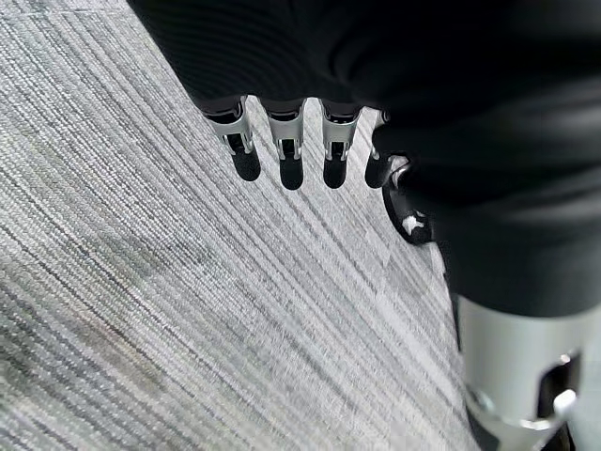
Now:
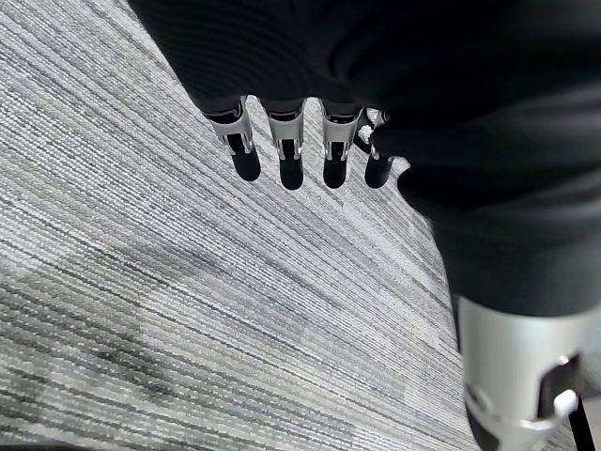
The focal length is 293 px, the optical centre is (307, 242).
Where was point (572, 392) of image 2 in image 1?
on the gripper
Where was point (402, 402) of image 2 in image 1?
out of view
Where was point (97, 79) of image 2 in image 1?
[191, 152]
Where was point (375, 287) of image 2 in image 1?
[394, 392]
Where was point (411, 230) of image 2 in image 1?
[441, 332]
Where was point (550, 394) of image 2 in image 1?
on the gripper
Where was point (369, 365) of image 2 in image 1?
out of view
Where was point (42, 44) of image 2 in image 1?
[156, 116]
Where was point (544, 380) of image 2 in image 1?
on the gripper
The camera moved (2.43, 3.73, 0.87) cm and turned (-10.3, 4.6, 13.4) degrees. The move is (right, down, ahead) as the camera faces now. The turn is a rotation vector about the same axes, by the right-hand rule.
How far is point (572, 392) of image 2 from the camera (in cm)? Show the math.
Match in image 1: it moves with the camera, so can't triangulate
Depth by eye ≈ 6.7 cm
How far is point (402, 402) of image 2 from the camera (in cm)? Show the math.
Match in image 1: out of view, so can't triangulate
Depth by eye ≈ 44.3 cm
